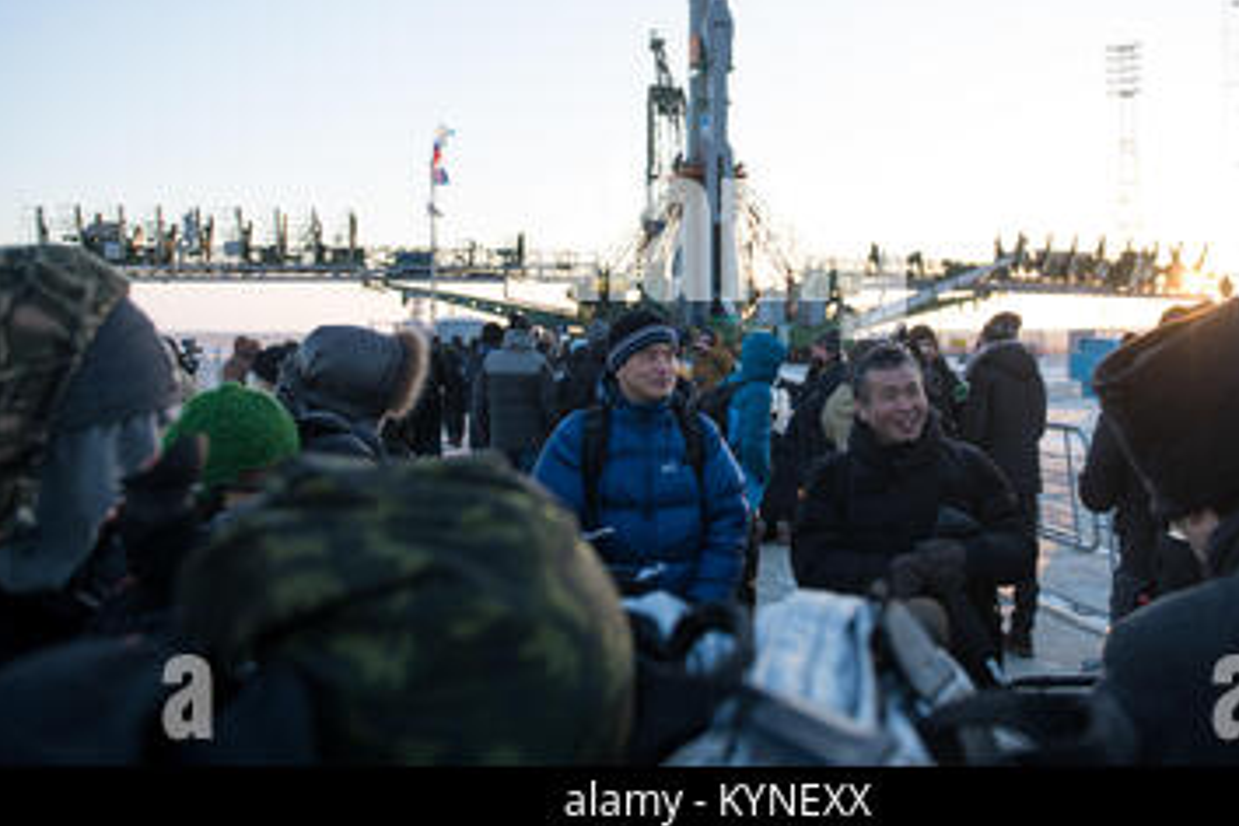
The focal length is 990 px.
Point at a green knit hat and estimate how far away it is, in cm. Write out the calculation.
Location: (236, 432)
Edges: (169, 428), (299, 439)
Span in pixels = √((299 − 169)² + (439 − 428)²) = 130 px
Actual span ≈ 20.6 cm
Depth = focal length × actual span ÷ span in pixels = 990 × 20.6 ÷ 130 = 156.9 cm
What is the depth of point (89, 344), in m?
1.090
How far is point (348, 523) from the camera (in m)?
0.850
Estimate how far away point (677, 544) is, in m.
2.289
